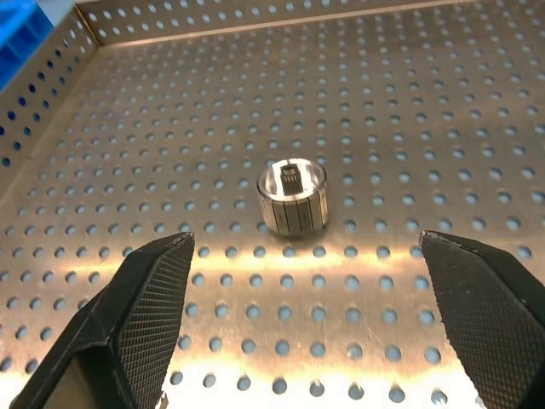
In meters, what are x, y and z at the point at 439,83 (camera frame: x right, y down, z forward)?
(0.147, -0.104, 0.288)

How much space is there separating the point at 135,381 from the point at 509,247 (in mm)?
213

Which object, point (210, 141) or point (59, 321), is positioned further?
point (210, 141)

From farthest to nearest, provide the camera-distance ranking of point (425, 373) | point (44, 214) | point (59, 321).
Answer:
point (44, 214) → point (59, 321) → point (425, 373)

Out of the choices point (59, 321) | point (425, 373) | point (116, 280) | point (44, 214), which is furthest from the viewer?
point (44, 214)

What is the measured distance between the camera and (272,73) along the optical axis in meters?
0.331

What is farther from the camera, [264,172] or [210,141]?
[210,141]

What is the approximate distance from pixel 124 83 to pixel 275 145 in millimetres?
203

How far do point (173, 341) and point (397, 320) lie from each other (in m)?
0.141

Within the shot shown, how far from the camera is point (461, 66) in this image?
11.54 inches

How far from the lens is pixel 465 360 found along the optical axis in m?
0.081

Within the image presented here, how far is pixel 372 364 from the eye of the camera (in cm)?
17.3

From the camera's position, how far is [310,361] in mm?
179

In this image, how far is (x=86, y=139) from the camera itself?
31.9 centimetres

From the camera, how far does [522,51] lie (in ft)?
0.954

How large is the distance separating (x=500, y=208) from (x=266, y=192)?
0.487 ft

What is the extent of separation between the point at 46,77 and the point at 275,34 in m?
0.242

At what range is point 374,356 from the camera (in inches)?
6.91

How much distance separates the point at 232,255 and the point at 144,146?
145mm

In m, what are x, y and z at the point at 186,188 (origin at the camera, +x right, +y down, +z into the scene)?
(-0.065, -0.012, 0.264)

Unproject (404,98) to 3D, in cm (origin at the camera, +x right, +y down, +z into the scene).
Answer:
(11.4, -8.9, 28.1)

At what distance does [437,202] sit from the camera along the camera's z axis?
0.728 ft

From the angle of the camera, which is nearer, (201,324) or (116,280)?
(116,280)
